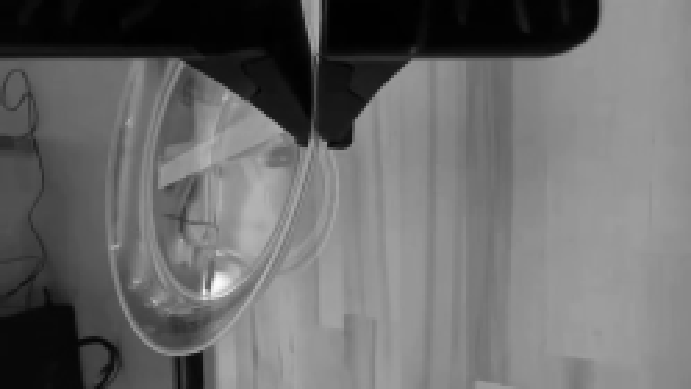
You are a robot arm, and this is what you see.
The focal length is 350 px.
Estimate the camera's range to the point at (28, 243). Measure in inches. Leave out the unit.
80.6
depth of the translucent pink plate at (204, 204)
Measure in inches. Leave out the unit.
6.0
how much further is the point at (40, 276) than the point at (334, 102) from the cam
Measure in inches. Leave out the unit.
76.4
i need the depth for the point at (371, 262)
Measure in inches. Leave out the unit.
10.4
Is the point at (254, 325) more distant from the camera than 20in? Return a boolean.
false
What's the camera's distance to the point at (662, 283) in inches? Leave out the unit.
7.5
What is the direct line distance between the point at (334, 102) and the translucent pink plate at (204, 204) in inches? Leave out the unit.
3.9
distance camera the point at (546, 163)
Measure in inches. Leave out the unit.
8.3
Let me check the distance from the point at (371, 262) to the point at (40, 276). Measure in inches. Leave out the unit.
100.4
